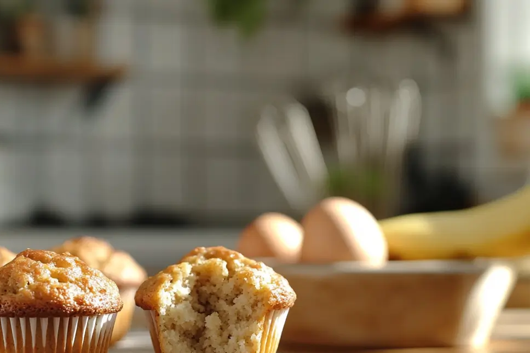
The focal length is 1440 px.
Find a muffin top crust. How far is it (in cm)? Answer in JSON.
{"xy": [217, 273], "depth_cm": 68.3}
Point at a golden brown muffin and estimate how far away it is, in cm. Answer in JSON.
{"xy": [215, 314], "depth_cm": 68.3}
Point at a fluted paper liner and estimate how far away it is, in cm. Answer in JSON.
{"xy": [42, 350], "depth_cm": 65.5}
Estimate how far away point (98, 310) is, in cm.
66.0
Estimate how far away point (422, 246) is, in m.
0.88
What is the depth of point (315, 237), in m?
0.82
